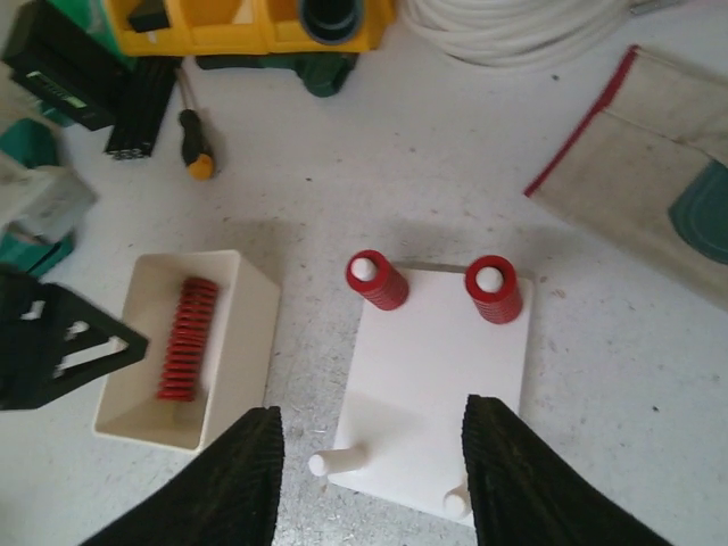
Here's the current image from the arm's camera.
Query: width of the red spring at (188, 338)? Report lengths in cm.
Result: The red spring at (188, 338): about 3.1 cm.
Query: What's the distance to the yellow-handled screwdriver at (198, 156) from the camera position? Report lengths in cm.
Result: Somewhere near 44.9 cm.
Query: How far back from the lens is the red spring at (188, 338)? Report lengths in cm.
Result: Roughly 38.3 cm from the viewpoint.
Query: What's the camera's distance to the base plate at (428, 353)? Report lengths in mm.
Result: I'd say 311 mm.
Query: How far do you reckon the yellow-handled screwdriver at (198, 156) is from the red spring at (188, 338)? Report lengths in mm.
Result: About 188 mm.
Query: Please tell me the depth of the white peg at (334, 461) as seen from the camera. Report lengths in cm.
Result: Its depth is about 25.2 cm.
